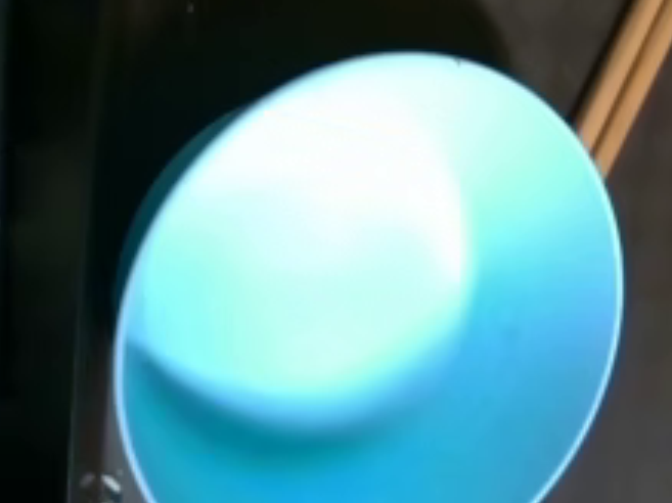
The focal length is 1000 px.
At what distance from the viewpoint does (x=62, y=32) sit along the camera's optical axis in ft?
0.643

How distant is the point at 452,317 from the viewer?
26.1 cm

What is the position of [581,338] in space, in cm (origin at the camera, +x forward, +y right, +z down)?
(24.1, 5.8, 2.1)

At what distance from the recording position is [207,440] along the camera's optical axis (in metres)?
0.239

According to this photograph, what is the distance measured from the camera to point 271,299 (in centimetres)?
24.3

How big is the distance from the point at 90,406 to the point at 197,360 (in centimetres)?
2.8

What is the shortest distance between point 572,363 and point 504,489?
0.113 feet

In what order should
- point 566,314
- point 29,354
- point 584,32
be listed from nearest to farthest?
point 29,354, point 566,314, point 584,32

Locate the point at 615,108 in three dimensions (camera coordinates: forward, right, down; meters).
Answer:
(0.281, 0.076, -0.039)

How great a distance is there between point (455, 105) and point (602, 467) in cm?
14.5

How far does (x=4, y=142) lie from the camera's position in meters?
0.210

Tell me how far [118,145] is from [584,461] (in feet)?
0.577

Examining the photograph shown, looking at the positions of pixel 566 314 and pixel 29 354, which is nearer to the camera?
pixel 29 354

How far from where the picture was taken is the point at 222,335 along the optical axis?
24.0cm

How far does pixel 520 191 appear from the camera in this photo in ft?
0.793

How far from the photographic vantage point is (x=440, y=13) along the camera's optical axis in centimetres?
25.1

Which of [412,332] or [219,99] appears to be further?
[412,332]

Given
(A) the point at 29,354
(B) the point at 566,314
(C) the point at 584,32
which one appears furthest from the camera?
(C) the point at 584,32

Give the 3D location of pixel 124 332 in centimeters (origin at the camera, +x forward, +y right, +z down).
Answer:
(19.2, -4.2, 1.6)

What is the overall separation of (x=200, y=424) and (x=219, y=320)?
0.026 metres

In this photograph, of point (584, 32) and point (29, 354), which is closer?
point (29, 354)

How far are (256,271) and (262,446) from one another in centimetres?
4.5

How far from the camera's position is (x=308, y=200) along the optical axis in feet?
0.786
